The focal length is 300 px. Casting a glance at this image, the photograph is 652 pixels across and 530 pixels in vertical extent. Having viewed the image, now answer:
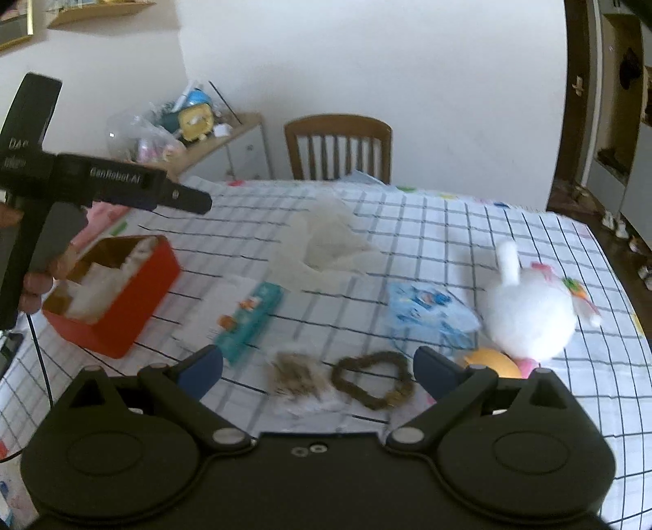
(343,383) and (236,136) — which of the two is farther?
(236,136)

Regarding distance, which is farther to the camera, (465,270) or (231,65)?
(231,65)

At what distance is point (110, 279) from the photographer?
34.5 centimetres

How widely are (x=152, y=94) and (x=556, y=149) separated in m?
1.66

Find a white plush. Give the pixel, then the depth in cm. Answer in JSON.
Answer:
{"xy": [530, 310], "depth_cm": 22.1}

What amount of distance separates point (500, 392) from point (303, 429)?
0.663 ft

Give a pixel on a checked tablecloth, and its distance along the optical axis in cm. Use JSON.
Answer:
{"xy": [448, 228], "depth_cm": 44.5}

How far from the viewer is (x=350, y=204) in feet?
1.72

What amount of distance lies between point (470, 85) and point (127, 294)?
1.21 m

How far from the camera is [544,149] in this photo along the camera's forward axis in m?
0.91

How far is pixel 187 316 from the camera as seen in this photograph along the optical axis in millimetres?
359

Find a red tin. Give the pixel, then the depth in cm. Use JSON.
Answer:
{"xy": [122, 310], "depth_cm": 31.3}

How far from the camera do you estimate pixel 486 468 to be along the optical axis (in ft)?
0.14

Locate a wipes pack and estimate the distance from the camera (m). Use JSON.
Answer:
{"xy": [428, 310], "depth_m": 0.314}

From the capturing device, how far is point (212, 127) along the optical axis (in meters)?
1.06

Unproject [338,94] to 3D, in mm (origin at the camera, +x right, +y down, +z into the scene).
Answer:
(66, -721, 1036)

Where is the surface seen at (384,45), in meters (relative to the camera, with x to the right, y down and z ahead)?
(0.231, -0.853, 0.855)

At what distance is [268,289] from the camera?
1.153ft

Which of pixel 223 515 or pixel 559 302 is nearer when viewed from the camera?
pixel 223 515

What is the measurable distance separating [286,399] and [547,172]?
4.394 feet

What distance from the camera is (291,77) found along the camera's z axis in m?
1.02
